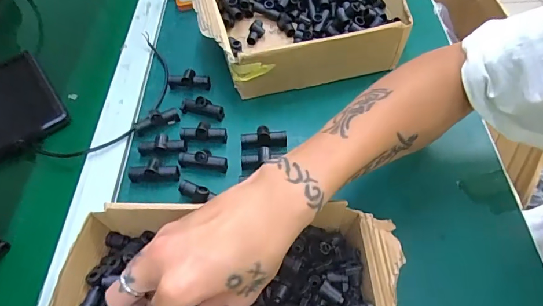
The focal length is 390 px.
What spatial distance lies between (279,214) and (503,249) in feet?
0.831

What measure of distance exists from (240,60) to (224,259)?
247 millimetres

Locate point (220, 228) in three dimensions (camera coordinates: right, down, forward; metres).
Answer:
(-0.031, 0.046, 0.239)

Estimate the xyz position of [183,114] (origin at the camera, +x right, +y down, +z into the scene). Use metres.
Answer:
(-0.102, -0.045, 0.456)

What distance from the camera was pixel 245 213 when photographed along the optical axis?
9.59 inches

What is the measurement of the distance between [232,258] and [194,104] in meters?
0.256

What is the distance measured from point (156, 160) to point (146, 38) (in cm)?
20.9

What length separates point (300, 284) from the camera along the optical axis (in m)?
0.304

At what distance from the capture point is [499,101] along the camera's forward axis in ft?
1.054

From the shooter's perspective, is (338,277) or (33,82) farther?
(33,82)

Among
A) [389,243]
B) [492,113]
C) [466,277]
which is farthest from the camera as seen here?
[466,277]

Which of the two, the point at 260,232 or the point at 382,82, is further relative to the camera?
the point at 382,82

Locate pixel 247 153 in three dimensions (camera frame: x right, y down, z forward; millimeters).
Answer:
(-26, 0, 417)

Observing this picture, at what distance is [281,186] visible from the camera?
9.95 inches

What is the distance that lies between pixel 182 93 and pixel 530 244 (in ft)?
1.308

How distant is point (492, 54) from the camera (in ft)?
1.020

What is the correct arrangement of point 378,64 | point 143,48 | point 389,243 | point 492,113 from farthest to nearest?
point 143,48 → point 378,64 → point 492,113 → point 389,243

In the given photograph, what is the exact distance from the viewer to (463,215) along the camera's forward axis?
1.258 ft

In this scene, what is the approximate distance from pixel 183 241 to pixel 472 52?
0.272 m

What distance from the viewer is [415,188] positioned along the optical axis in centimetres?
39.3

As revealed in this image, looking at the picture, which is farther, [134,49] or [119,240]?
[134,49]

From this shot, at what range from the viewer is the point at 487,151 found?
1.371 feet

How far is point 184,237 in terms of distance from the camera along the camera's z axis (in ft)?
0.781
